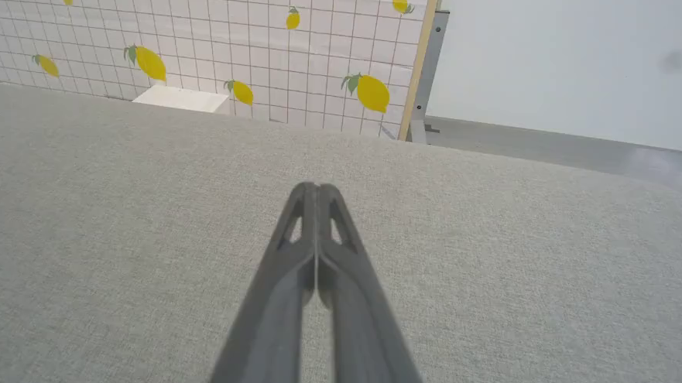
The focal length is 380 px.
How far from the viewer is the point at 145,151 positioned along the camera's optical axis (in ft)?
1.226

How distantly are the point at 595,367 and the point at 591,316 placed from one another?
39 millimetres

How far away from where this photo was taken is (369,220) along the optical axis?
33.0cm

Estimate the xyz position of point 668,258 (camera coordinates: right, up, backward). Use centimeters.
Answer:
(27.1, -5.4, -34.3)

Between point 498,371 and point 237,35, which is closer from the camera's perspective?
point 498,371

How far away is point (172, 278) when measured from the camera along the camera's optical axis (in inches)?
10.29

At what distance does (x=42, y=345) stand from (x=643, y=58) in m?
1.227

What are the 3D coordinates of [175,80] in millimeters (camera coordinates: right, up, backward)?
(-444, 297, -971)

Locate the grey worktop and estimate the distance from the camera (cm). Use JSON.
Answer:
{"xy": [115, 251], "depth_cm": 27.2}

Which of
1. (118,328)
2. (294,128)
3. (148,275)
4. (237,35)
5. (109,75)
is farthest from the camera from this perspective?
(109,75)

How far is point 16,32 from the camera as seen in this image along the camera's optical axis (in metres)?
0.940

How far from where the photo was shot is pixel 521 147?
1.131 m

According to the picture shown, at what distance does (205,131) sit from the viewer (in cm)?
42.0

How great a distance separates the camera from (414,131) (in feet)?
3.371

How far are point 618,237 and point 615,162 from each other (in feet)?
3.075

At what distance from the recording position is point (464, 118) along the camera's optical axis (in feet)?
3.622

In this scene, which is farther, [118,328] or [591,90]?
[591,90]

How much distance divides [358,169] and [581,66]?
0.869 meters
